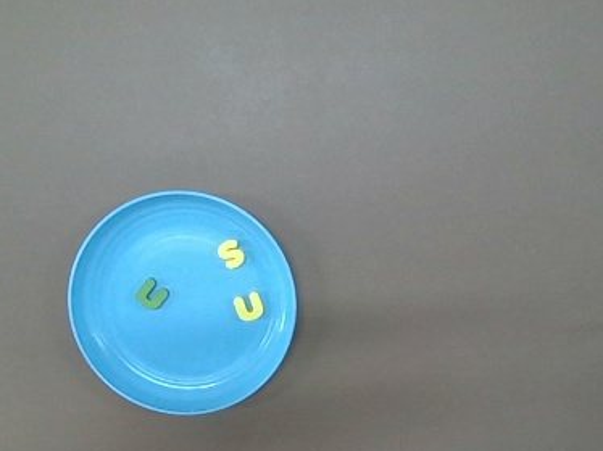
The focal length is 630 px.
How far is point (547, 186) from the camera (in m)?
0.538
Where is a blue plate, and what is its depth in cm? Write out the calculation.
Position in the image: (182, 289)
Opposite edges: (68, 302), (295, 302)
Apparent span = 295 - 68 = 227 px
True span ≈ 19.7 cm
Distance from the camera = focal length · true span / apparent span = 630 · 19.7 / 227 = 54.7 cm
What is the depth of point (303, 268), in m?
0.556
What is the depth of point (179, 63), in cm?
52.2
